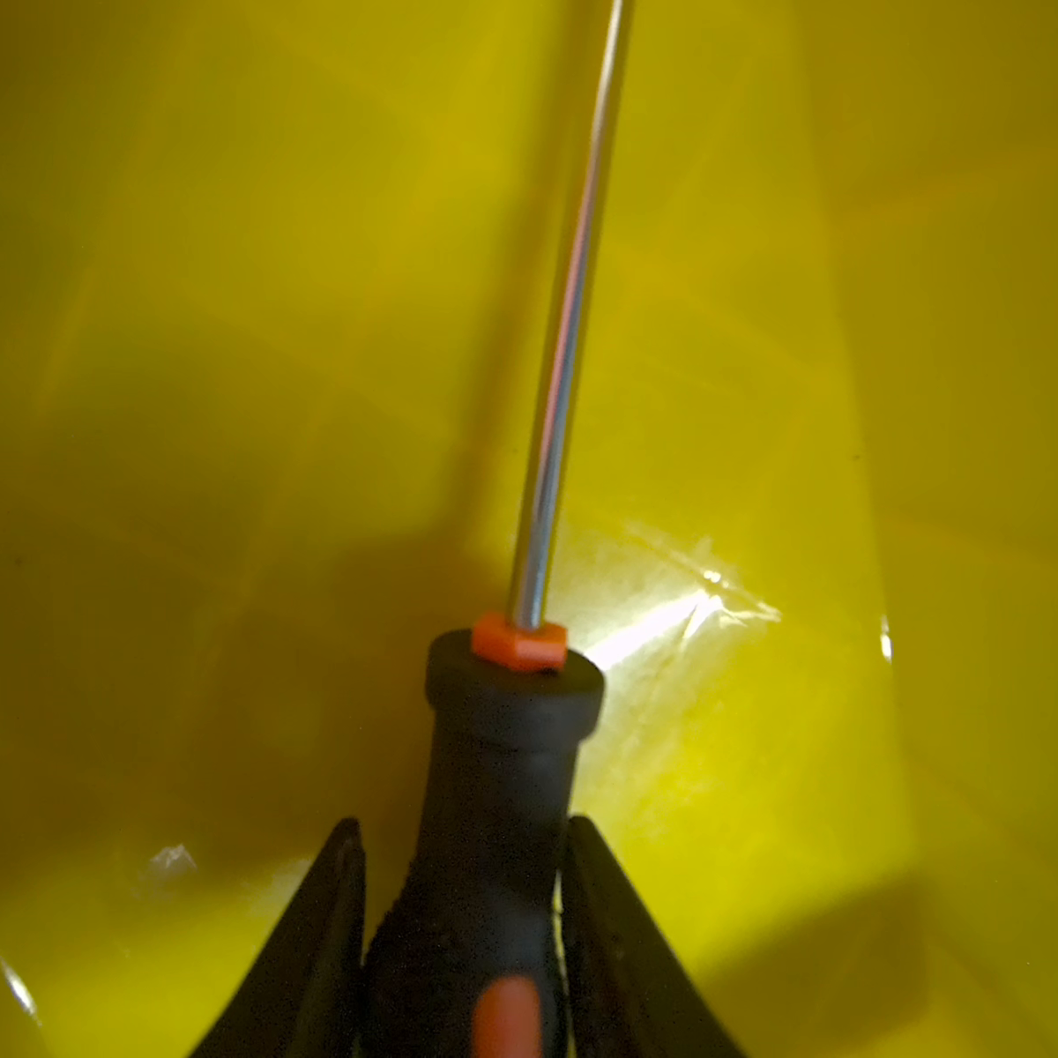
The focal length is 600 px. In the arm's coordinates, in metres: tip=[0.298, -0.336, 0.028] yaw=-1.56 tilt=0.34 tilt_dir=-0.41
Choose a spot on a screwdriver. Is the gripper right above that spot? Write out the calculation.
Screwdriver: pixel (467, 938)
Where the gripper would land: (456, 856)
Gap right in the picture ≈ -0.001 m
Gap up in the picture ≈ 0.005 m, ignoring height (the point only appears below the landing spot because of the viewpoint)
Picture right, in the arm's axes = (cos(yaw), sin(yaw)) = (cos(-1.56), sin(-1.56)) = (0.011, -1.000)
Picture up, in the arm's axes = (-sin(yaw), cos(yaw)) = (1.000, 0.011)
Move = gap right · picture right + gap up · picture up = -0.001 · (0.011, -1.000) + 0.005 · (1.000, 0.011) = (0.005, 0.001) m
Target = tip + move = (0.298, -0.336) + (0.005, 0.001) = (0.303, -0.335) m
Distance to move = √(0.005² + 0.001²) = 0.005 m
Lined up (within 0.02 m)? 0.005 < 0.02, so yes
